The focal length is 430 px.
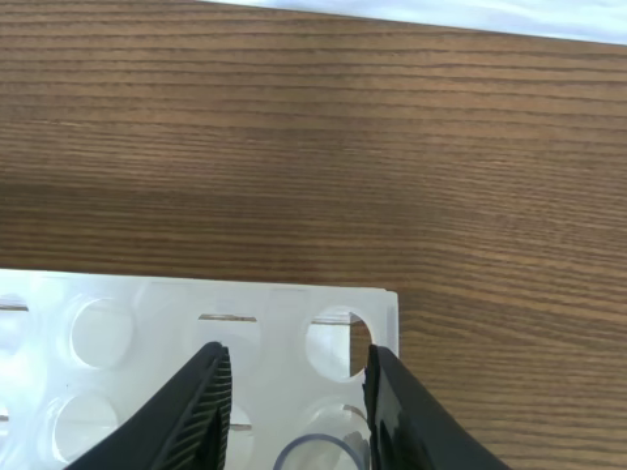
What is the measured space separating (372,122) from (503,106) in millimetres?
78

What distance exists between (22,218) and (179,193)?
0.250 feet

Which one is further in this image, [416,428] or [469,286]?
[469,286]

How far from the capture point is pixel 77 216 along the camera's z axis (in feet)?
0.672

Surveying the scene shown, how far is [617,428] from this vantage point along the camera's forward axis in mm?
208

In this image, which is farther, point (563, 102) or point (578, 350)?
point (563, 102)

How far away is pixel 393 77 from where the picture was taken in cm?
24.8

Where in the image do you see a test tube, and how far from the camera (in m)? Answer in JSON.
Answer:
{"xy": [318, 449], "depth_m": 0.108}

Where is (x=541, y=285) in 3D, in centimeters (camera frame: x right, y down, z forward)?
(11.7, 2.6, 22.3)

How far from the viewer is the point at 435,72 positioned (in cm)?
25.2

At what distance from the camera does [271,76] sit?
9.41 inches

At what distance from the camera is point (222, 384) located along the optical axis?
89mm

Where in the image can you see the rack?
[76, 325]

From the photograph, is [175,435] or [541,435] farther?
[541,435]

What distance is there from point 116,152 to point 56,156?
3.0 centimetres

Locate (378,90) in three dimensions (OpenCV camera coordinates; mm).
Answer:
(36, -82, 244)

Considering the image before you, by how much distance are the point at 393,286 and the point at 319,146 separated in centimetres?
8.3

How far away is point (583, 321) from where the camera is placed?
0.724ft

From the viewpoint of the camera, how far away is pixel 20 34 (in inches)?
9.03
